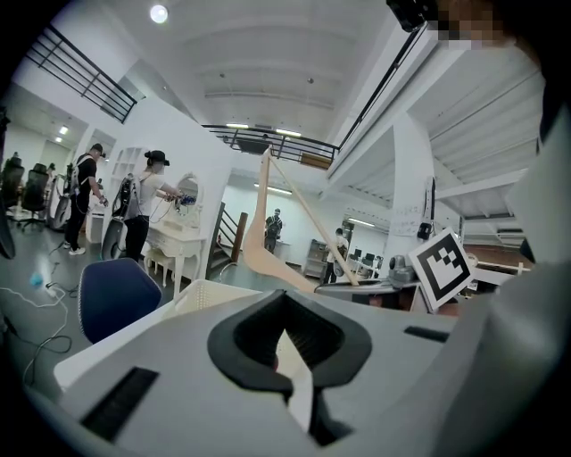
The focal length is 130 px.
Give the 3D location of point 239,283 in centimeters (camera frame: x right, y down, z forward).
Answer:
(-86.2, 107.0, 235.5)

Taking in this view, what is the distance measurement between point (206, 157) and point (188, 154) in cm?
31.4

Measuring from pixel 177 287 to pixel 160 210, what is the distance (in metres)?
1.167

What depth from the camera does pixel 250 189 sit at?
4.503 m

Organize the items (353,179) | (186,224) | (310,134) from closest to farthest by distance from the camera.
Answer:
(186,224) < (353,179) < (310,134)

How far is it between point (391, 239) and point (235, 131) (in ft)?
14.134

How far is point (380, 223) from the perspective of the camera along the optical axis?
463.0cm

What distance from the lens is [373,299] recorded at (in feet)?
0.431

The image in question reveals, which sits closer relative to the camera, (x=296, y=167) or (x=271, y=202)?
(x=296, y=167)

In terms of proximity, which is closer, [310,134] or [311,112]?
[311,112]

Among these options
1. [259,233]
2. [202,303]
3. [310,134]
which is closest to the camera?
[259,233]

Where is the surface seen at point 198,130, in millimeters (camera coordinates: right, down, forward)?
(-1350, -1494, 1617)

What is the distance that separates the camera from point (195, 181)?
1607 millimetres

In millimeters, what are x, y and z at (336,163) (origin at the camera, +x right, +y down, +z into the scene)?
(1029, -1262, 2461)

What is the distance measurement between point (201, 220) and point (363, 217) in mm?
5085

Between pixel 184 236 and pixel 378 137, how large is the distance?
252.5cm

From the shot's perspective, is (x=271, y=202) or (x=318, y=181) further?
(x=271, y=202)

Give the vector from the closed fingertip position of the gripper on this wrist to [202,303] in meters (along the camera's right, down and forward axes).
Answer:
(-0.312, 0.233, 0.303)

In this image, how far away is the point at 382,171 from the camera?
6.824 ft

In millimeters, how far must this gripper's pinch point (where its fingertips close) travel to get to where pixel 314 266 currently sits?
4400

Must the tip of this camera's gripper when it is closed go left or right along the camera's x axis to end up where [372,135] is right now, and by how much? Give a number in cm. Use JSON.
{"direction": "right", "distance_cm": 107.7}

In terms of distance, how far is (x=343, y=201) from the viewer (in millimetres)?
4580

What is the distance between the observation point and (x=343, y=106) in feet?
10.822

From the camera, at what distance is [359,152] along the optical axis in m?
1.637

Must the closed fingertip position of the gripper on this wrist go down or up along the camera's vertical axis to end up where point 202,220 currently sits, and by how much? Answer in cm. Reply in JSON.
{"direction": "up", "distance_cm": 13.2}

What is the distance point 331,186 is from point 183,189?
9.667 feet

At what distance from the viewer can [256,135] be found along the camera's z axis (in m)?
3.599
